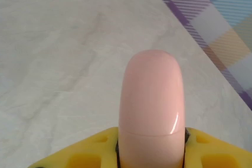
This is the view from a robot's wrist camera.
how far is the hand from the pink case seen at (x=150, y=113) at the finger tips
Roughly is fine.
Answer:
4 centimeters.
